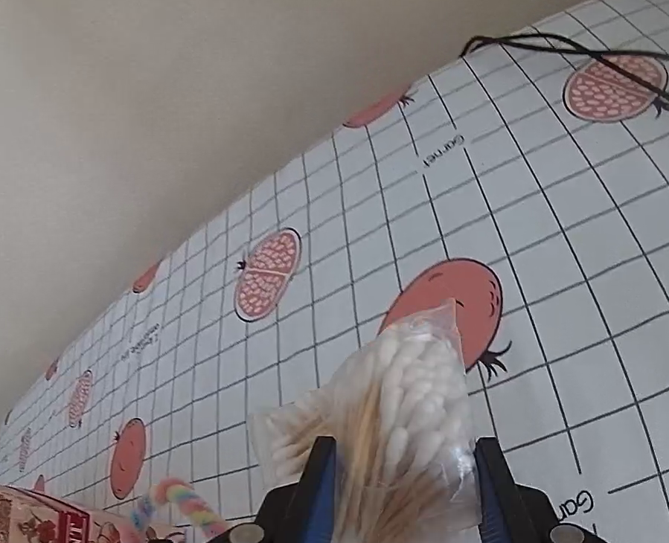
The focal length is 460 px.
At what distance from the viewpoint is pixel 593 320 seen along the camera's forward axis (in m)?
0.165

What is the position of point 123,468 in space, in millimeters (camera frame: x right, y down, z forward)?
(-188, 161, 336)

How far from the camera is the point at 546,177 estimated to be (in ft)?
0.701

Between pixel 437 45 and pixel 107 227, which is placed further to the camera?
pixel 107 227

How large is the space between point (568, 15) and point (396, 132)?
162mm

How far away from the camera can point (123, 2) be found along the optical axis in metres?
0.306

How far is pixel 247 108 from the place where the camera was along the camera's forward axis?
40.2cm

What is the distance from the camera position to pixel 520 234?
0.681 feet

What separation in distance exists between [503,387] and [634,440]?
0.199 feet

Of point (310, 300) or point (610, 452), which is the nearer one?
point (610, 452)

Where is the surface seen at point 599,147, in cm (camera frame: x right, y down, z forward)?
(13.4, -6.9, 20.1)

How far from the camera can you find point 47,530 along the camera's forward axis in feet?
0.611

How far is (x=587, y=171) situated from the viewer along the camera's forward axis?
0.200 meters

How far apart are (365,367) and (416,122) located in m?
0.222

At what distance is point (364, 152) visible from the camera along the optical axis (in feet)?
1.049

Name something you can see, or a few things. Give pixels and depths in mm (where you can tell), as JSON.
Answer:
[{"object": "floral box", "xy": [21, 542]}, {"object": "pomegranate tablecloth", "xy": [653, 252], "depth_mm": 159}, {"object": "pipe cleaner", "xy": [174, 489]}]

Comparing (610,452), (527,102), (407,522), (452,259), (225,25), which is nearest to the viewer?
(407,522)

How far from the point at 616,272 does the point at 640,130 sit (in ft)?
0.287
